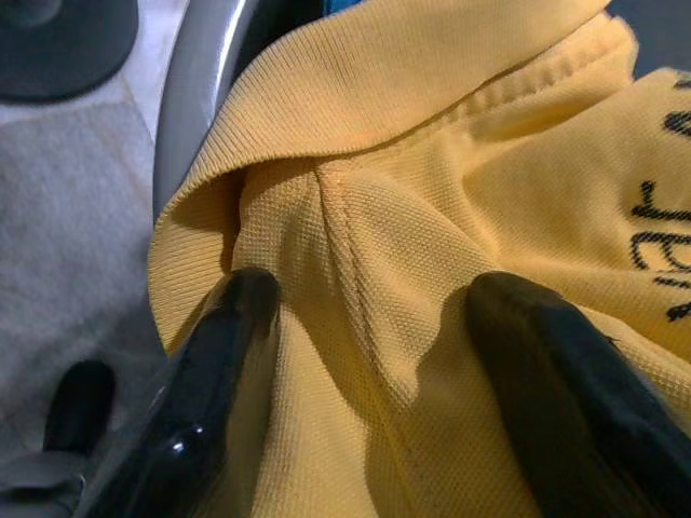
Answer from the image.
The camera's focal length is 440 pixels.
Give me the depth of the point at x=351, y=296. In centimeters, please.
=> 9.4cm
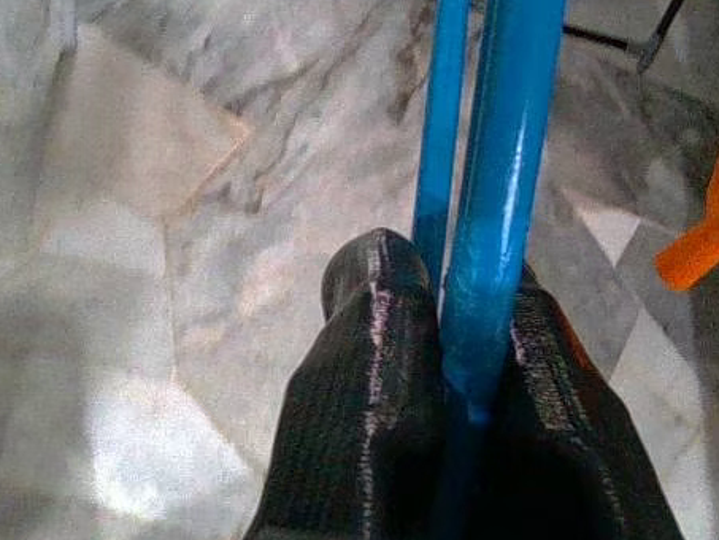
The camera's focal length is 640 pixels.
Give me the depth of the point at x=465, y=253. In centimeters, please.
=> 6.2cm
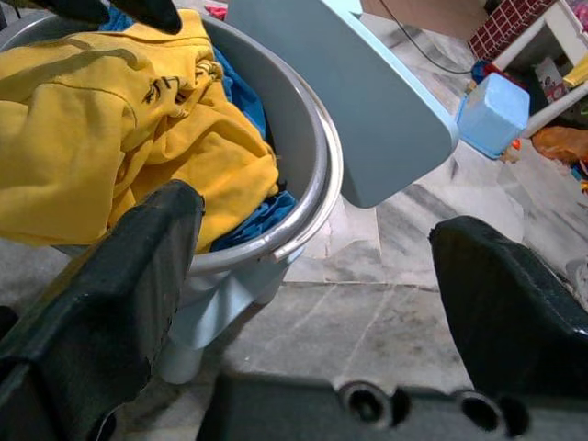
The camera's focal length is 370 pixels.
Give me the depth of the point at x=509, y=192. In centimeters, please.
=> 142.8cm
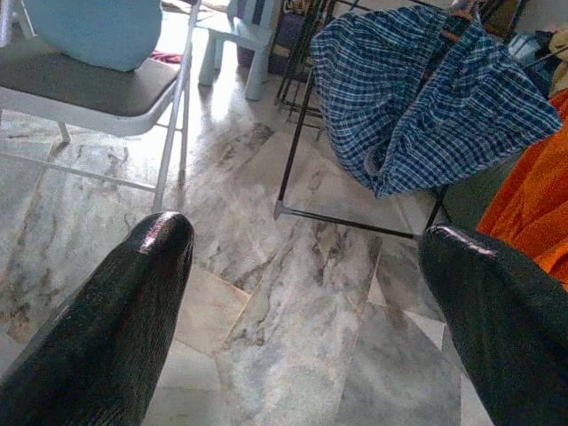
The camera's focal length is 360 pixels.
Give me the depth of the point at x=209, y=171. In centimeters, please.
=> 125.3cm
